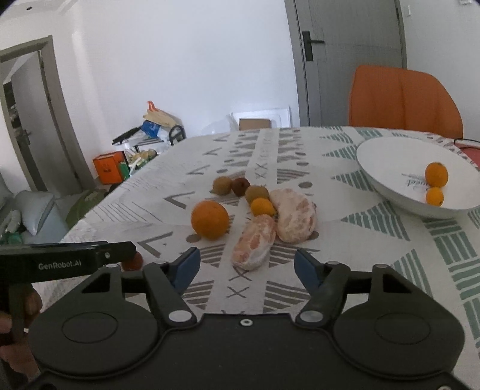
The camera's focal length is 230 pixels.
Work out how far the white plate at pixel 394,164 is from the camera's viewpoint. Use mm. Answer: 293 mm
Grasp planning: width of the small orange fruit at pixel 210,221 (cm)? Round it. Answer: 4 cm
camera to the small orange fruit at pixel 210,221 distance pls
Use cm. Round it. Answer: 23 cm
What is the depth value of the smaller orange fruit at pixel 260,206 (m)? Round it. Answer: 0.25 m
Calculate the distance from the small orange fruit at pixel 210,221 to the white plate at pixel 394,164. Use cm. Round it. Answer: 28 cm
